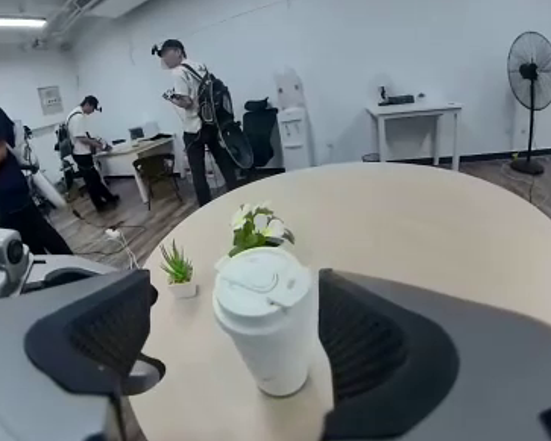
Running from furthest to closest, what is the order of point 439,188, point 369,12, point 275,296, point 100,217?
point 100,217, point 369,12, point 439,188, point 275,296

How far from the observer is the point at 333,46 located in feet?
6.51

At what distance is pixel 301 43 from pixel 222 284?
2.68m

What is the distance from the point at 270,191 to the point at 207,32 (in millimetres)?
2623

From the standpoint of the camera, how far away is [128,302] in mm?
73

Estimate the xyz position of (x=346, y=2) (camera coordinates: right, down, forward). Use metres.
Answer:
(0.881, -2.174, 1.713)

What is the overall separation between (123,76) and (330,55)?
10.203ft

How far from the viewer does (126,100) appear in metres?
2.80

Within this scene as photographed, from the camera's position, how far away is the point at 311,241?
53.3cm

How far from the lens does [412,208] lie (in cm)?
57.6

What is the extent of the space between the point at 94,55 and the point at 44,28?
1013 millimetres

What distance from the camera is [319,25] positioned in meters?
1.89

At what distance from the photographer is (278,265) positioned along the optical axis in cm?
20.0

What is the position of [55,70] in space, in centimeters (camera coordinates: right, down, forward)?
(-395.2, -252.2, 234.7)

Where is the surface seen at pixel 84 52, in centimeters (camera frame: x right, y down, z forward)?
(-342.8, -291.4, 248.3)

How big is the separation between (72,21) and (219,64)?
264.4 centimetres

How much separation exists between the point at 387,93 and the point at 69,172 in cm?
432.4

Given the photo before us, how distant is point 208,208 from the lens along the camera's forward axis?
729 mm

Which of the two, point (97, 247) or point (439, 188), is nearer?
point (439, 188)

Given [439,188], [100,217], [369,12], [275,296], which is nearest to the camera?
[275,296]

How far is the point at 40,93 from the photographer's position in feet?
7.33

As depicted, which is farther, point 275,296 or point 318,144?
point 318,144
